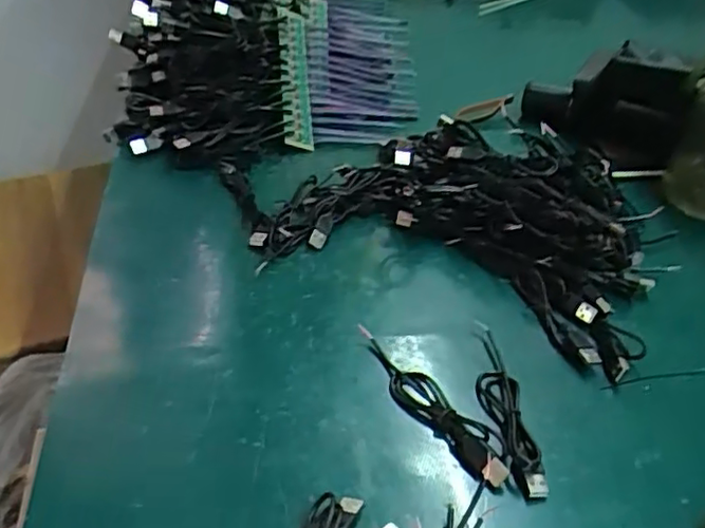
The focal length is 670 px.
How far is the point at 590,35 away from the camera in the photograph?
1053 millimetres

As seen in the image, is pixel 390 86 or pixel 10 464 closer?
pixel 10 464

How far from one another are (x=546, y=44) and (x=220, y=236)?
0.73 metres

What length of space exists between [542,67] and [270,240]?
0.72 metres

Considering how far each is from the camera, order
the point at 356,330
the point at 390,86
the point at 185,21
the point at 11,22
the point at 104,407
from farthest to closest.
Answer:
1. the point at 11,22
2. the point at 390,86
3. the point at 185,21
4. the point at 356,330
5. the point at 104,407

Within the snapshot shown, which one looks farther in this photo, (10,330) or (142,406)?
(10,330)

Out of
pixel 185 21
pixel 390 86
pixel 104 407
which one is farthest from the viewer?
pixel 390 86

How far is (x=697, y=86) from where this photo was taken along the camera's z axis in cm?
56.8

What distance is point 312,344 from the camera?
45.8 cm

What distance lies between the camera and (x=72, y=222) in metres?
0.86

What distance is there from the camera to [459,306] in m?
0.50

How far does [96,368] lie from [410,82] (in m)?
0.46

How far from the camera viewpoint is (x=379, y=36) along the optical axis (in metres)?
0.74

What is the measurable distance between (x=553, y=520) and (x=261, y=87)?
0.46 m

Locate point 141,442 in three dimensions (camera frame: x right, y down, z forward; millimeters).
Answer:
(-123, 104, 390)

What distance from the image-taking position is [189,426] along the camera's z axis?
401 mm

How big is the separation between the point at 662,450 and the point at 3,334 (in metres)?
0.65

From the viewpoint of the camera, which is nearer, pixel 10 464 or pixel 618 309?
pixel 618 309

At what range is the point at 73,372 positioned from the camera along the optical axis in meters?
0.43

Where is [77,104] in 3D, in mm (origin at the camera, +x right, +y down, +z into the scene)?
(-481, -281, 1178)

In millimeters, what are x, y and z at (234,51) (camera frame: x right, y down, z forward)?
(-111, -200, 632)

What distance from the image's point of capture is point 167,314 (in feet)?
1.53

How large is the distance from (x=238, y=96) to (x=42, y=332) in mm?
339
